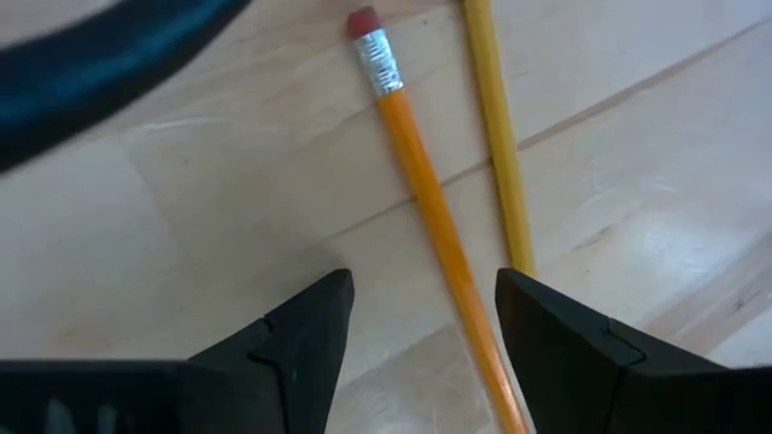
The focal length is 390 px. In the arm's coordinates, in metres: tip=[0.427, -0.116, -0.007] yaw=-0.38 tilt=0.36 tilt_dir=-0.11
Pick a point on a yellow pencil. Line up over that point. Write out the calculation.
Yellow pencil: pixel (498, 133)
Going straight down, the gripper lands at: (422, 286)
Gap right in the picture: about 0.021 m
Gap up in the picture: about 0.042 m
Picture right, in the arm's axes = (cos(yaw), sin(yaw)) = (cos(-0.38), sin(-0.38)) = (0.929, -0.371)
Picture up, in the arm's axes = (-sin(yaw), cos(yaw)) = (0.371, 0.929)
Move = gap right * picture right + gap up * picture up = 0.021 * (0.929, -0.371) + 0.042 * (0.371, 0.929) = (0.035, 0.031) m
Goal = tip + move = (0.427, -0.116) + (0.035, 0.031) = (0.462, -0.085) m
Distance to move = sqrt(0.035^2 + 0.031^2) = 0.047 m
Lined up before the move (within 0.02 m)? 0.047 >= 0.02, so no
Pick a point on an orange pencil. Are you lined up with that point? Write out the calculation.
Orange pencil: pixel (422, 199)
Going straight down, the gripper lands at: (422, 286)
Gap right in the picture: about -0.002 m
Gap up in the picture: about 0.026 m
Picture right, in the arm's axes = (cos(yaw), sin(yaw)) = (cos(-0.38), sin(-0.38)) = (0.929, -0.371)
Picture up, in the arm's axes = (-sin(yaw), cos(yaw)) = (0.371, 0.929)
Move = gap right * picture right + gap up * picture up = -0.002 * (0.929, -0.371) + 0.026 * (0.371, 0.929) = (0.008, 0.025) m
Goal = tip + move = (0.427, -0.116) + (0.008, 0.025) = (0.435, -0.091) m
Distance to move = sqrt(0.008^2 + 0.025^2) = 0.026 m
Lined up (within 0.02 m)? 0.026 >= 0.02, so no
